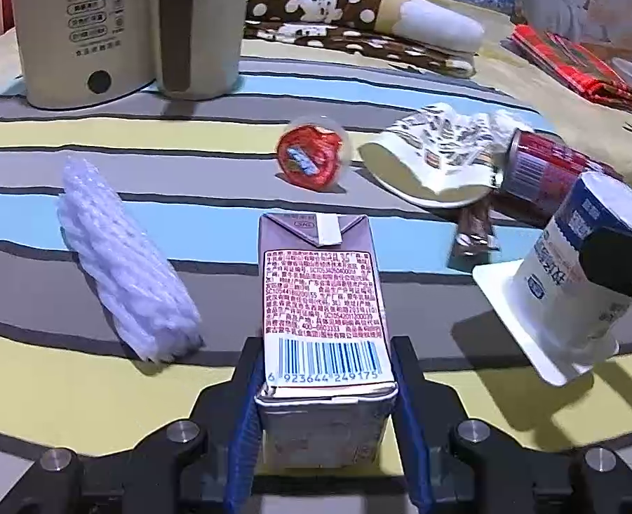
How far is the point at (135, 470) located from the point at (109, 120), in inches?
roughly 11.8 inches
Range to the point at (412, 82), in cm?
I'd say 41.7 centimeters.
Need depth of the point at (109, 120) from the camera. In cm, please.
Maybe 29.6 centimeters.
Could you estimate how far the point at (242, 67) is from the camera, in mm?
395 millimeters or so.
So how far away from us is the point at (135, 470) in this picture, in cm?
About 6.7 centimeters from the camera.
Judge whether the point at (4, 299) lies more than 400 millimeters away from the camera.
No.
